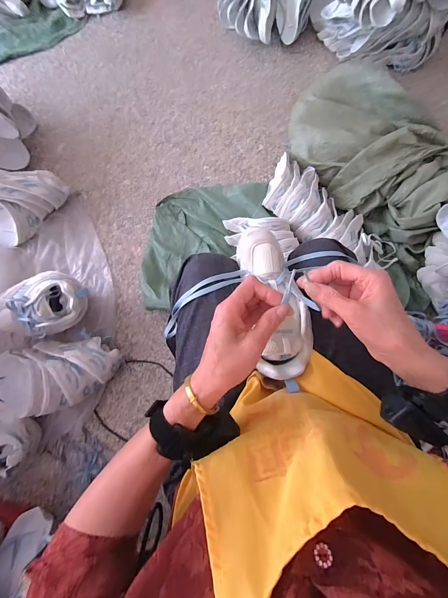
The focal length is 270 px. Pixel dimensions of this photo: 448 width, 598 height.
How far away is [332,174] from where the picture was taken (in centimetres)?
86.0

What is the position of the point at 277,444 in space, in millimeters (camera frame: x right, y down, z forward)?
(60, 152, 300)

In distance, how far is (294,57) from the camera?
1086 mm

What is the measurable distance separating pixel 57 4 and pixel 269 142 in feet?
3.911

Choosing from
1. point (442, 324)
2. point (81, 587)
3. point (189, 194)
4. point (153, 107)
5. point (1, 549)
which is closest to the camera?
point (81, 587)

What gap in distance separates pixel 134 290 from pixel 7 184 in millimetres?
486

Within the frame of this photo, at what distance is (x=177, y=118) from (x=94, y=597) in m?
1.270

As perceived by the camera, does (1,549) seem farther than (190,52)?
No

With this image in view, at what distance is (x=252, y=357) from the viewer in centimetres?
28.2

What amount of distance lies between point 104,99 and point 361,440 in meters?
1.429

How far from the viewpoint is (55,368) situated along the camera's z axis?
2.513 feet

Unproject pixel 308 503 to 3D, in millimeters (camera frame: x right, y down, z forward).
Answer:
(62, 143, 201)

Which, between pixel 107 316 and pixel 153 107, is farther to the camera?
pixel 153 107

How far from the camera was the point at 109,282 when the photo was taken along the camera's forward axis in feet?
3.061

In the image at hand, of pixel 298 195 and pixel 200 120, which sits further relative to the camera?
pixel 200 120

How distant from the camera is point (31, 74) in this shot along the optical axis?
1.153 metres

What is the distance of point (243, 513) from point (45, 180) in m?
1.054

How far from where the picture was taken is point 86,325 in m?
0.888

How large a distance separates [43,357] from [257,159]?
945 millimetres

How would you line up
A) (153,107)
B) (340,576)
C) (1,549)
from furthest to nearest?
(153,107)
(1,549)
(340,576)

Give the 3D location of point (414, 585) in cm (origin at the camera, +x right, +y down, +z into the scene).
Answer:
(11.7, 17.2, 17.1)

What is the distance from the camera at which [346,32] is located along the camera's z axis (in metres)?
0.948

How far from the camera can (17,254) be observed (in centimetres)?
94.4
